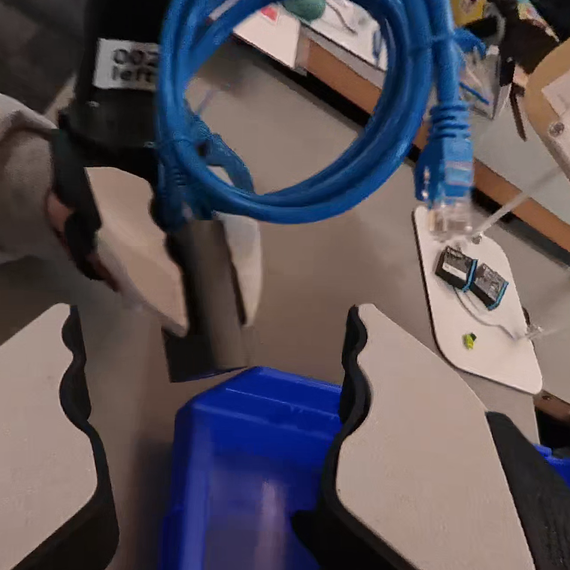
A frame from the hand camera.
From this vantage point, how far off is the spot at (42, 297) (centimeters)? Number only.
30.9
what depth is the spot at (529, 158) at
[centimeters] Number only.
81.2
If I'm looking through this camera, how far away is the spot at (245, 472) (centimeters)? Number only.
32.6
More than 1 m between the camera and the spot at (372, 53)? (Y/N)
N
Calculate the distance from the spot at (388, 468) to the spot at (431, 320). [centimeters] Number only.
48.7
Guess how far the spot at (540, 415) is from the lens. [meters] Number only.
0.631
